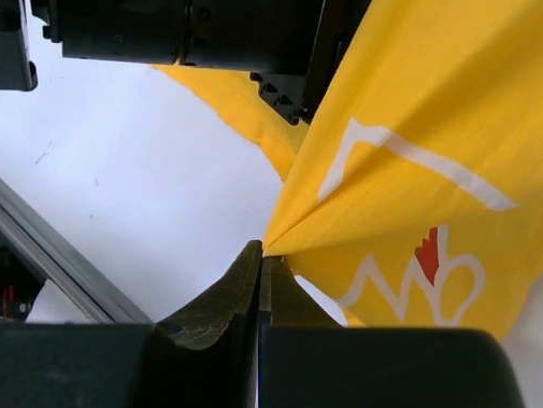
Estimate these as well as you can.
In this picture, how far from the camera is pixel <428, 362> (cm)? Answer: 3.2
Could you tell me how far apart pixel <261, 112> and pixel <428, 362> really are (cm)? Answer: 35.7
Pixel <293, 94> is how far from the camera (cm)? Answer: 21.5
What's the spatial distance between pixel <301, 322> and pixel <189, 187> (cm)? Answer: 35.8
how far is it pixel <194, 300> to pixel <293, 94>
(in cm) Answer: 14.9
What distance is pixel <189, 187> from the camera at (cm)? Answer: 42.4
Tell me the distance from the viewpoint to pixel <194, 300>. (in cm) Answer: 9.1
